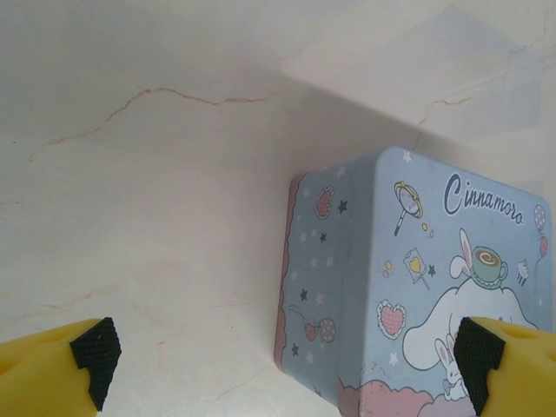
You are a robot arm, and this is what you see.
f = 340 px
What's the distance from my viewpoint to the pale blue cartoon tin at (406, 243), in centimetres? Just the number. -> 15.8
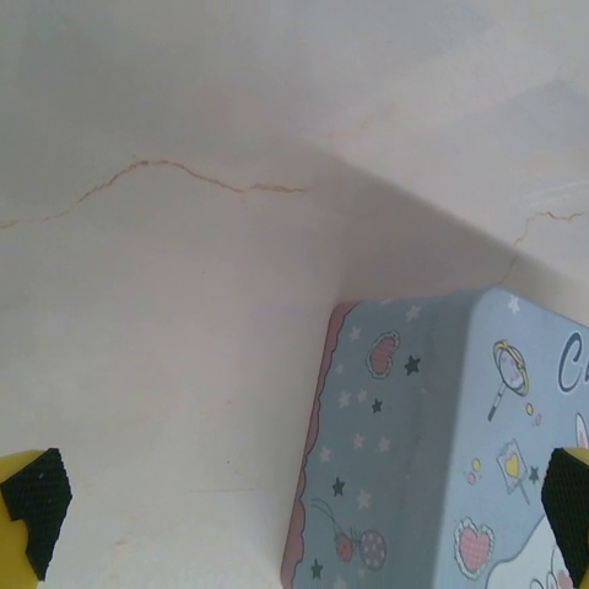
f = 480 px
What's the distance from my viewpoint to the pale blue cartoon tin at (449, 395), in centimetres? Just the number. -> 14.2
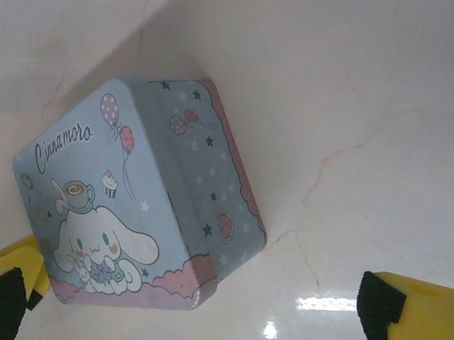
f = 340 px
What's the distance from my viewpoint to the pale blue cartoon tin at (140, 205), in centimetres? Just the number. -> 18.4
